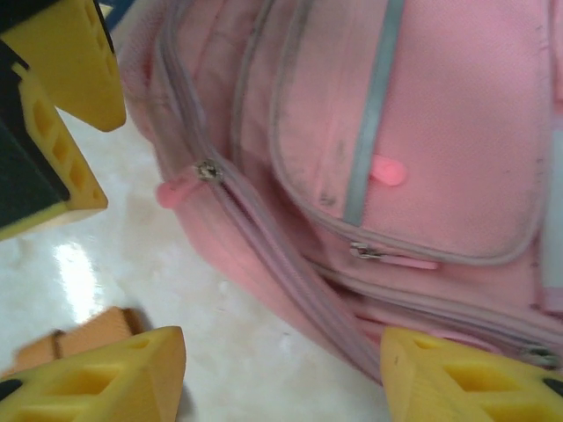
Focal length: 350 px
The camera depth at the spot at pixel (x=347, y=320) is 16 centimeters.
From the lens, the spot at pixel (x=192, y=219) is about 18 centimeters away.
A string stretched from the spot at pixel (x=136, y=325) to the spot at pixel (x=99, y=137) would measure 14 centimeters.
From the look of it, the spot at pixel (x=136, y=325) is 21 centimeters from the camera.
From the viewpoint of this photo, the spot at pixel (x=99, y=137) is 26 centimeters away.
The spot at pixel (x=516, y=47) is at a depth of 21 centimeters.
Along the camera's viewing axis, the spot at pixel (x=348, y=109) is 19 centimeters out.
